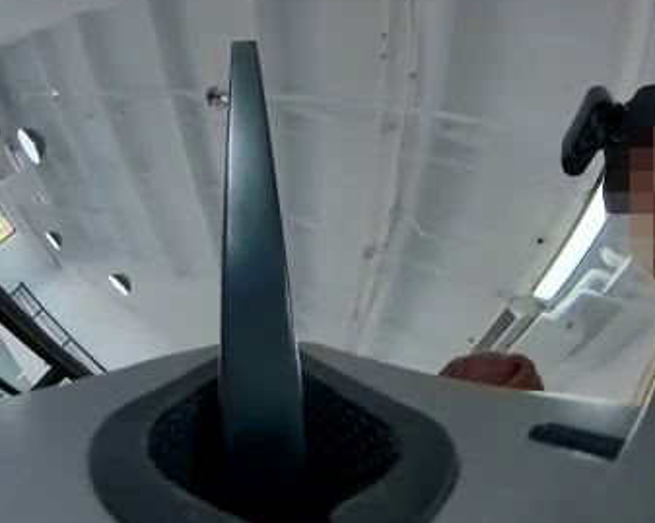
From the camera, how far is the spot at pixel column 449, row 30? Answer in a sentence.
In camera coordinates, the spot at pixel column 449, row 30 has a depth of 1.78 meters.
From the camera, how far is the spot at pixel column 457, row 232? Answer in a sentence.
In camera coordinates, the spot at pixel column 457, row 232 has a depth of 3.08 meters.
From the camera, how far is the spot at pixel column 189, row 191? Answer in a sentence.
In camera coordinates, the spot at pixel column 189, row 191 has a depth of 4.11 meters.
